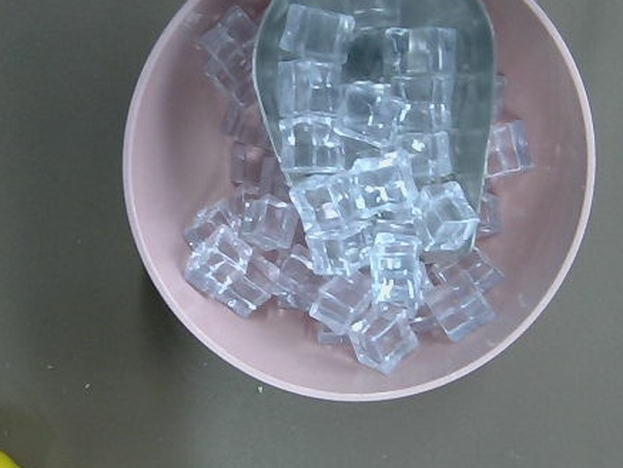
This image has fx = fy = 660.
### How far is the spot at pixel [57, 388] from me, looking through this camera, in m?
0.373 m

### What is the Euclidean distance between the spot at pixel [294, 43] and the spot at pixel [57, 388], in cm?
23.7 cm

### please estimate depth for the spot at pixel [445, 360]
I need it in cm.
29.9 cm

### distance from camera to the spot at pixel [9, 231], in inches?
14.3 in

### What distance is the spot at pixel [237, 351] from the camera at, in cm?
28.8 cm

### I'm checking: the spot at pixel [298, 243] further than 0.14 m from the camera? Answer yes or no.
yes

